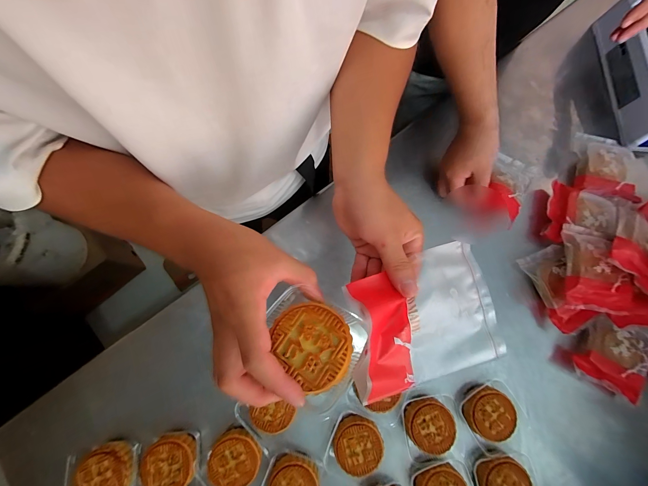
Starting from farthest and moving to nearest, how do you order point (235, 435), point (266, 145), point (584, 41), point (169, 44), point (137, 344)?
point (584, 41), point (137, 344), point (235, 435), point (266, 145), point (169, 44)

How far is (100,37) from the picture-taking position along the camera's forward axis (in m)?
0.15

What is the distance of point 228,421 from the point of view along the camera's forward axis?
0.40 metres

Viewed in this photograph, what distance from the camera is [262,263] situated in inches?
8.22

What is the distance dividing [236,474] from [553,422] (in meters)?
0.46

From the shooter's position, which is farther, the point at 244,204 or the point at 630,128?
the point at 630,128

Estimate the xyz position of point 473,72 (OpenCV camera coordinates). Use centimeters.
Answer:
(18.7, -21.4, 34.3)

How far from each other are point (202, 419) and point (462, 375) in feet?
1.30

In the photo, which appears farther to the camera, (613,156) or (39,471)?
(613,156)

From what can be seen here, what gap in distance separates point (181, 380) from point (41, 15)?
1.466ft

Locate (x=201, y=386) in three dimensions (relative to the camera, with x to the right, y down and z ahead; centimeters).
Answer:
(-18.8, 22.0, 42.0)

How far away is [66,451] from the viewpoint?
398mm

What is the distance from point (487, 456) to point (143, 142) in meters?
0.55

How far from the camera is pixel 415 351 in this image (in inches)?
9.15

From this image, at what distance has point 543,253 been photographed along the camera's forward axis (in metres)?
0.45

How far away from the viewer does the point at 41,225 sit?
2.775 ft

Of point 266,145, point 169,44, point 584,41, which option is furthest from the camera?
point 584,41

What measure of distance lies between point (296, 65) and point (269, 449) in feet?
1.54

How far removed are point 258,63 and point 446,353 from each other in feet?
0.92

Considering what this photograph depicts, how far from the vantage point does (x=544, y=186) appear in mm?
483

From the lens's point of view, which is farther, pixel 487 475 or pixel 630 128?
pixel 630 128

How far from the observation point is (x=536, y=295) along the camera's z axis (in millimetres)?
448

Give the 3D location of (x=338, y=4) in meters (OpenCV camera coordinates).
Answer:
(0.011, -0.177, 0.203)
